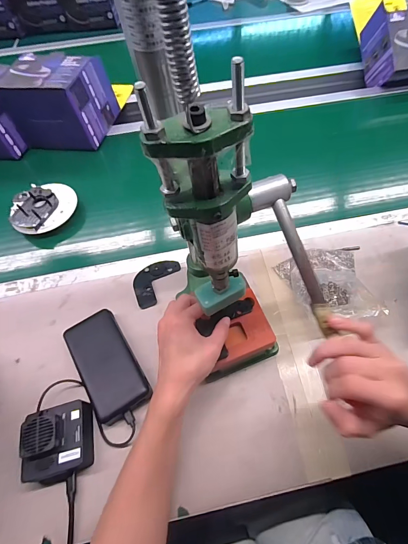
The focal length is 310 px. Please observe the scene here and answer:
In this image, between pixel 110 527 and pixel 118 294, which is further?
pixel 118 294

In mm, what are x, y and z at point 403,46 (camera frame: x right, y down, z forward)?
(502, -560, 714)

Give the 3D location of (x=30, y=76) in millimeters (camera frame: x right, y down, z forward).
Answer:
(-357, -414, 706)

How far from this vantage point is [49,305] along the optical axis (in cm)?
54.8

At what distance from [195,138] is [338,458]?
40.2cm

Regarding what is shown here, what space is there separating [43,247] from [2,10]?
39.91 inches

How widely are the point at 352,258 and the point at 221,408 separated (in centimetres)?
32.6

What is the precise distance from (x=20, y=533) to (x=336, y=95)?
117.3 centimetres

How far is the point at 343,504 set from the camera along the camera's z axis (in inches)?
18.05

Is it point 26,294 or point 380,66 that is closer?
point 26,294

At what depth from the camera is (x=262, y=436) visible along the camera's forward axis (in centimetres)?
40.1

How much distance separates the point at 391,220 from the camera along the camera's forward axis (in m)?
0.548

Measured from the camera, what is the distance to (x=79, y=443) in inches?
15.67

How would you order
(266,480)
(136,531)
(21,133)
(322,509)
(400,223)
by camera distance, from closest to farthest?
1. (136,531)
2. (266,480)
3. (322,509)
4. (400,223)
5. (21,133)

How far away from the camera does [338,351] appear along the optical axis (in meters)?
0.272

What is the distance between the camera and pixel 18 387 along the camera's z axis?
47.7 centimetres

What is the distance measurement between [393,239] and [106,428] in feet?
1.814

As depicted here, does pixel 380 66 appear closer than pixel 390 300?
No

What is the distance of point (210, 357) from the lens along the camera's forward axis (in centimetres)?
37.1

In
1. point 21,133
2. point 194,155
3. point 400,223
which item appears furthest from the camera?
point 21,133

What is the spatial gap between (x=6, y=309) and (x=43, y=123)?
1.491 feet

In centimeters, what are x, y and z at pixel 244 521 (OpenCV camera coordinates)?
(6.9, 39.3, 47.9)

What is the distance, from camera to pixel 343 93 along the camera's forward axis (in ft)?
2.946
